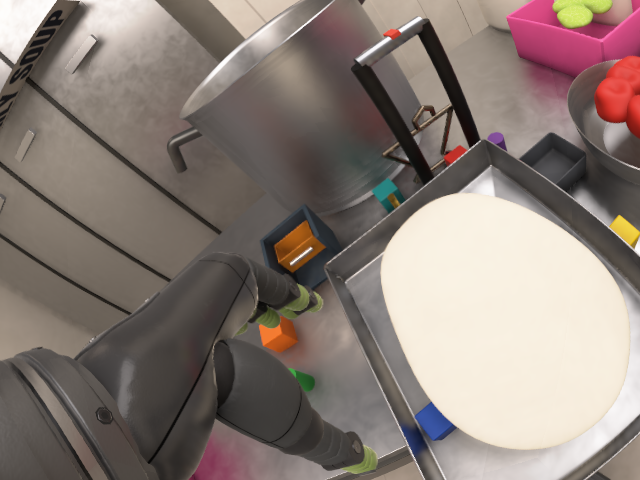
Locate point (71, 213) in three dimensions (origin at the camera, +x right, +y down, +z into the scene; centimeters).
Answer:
(-145.9, -15.6, 149.3)

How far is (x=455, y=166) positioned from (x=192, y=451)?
63.0cm

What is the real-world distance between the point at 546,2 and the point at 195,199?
6.039 feet

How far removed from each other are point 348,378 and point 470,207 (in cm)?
37.1

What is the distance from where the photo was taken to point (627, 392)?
261mm

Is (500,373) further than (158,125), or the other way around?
(158,125)

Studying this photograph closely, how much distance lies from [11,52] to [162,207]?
1.261 metres

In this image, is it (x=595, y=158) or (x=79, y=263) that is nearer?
(x=595, y=158)

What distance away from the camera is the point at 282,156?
0.683 metres

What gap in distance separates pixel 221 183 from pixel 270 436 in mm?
1739

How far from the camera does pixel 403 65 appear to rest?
1.589m

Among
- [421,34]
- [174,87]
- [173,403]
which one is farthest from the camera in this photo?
[174,87]

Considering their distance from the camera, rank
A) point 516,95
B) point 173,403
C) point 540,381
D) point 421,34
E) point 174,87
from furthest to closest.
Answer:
point 174,87, point 516,95, point 421,34, point 540,381, point 173,403

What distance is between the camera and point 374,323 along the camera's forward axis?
0.589m

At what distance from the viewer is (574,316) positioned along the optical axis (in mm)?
288

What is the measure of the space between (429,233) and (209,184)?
4.803 feet

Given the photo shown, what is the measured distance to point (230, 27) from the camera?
1529mm

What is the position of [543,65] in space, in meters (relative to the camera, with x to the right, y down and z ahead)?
(0.619, -0.483, 0.648)

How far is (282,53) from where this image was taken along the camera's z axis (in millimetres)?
514

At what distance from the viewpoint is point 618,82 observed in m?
0.340

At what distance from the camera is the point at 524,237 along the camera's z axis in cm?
38.5

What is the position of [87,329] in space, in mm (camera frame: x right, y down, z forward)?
(-1965, 756, 2154)

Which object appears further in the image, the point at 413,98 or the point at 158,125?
the point at 158,125
